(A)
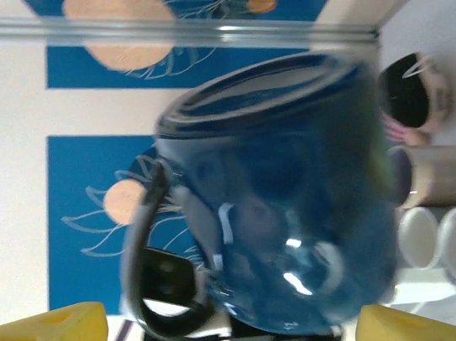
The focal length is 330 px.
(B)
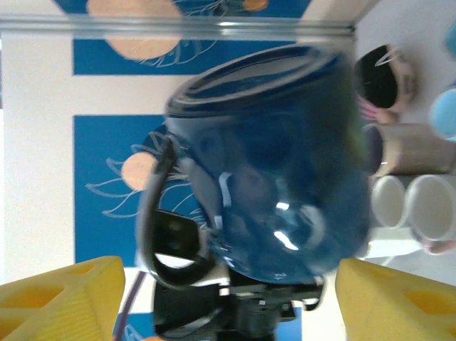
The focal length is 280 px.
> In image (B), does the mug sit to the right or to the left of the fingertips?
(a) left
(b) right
b
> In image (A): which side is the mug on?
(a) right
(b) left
a
